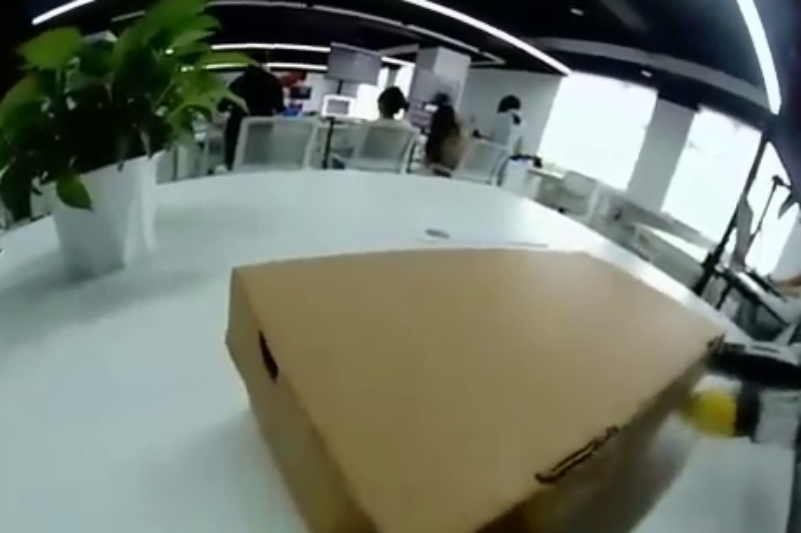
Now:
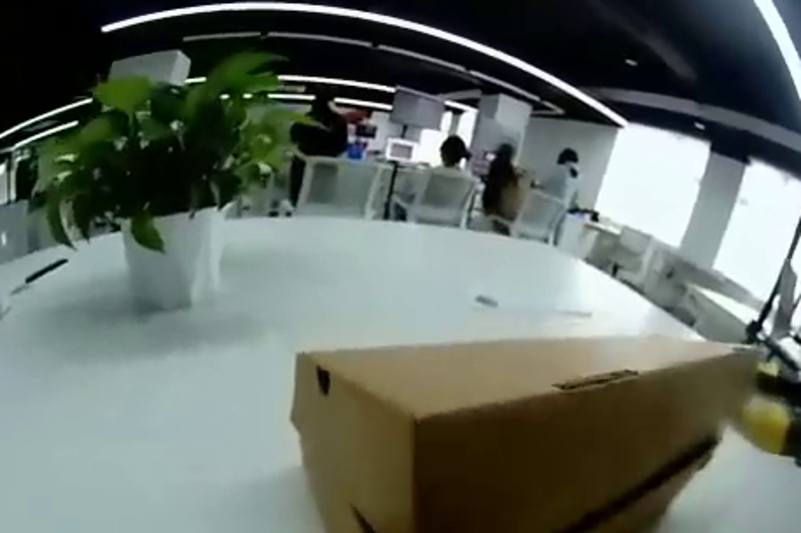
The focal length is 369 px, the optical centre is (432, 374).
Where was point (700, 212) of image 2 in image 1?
[647, 157]
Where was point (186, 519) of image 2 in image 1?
[127, 492]
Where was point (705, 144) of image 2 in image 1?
[652, 91]
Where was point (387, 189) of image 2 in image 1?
[324, 147]
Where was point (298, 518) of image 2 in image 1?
[251, 471]
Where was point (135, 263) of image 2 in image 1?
[66, 236]
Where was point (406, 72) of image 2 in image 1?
[342, 30]
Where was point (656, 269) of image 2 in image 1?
[602, 213]
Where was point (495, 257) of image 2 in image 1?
[441, 198]
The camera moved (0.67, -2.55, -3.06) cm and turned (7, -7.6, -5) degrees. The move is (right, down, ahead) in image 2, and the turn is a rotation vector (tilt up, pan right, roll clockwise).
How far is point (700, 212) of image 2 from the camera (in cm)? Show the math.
In image 1: (647, 157)
Lens distortion: too large to triangulate
Depth ≈ 368.5 cm
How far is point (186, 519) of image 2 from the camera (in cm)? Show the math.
In image 1: (127, 492)
Lens distortion: too large to triangulate
Depth ≈ 18.6 cm
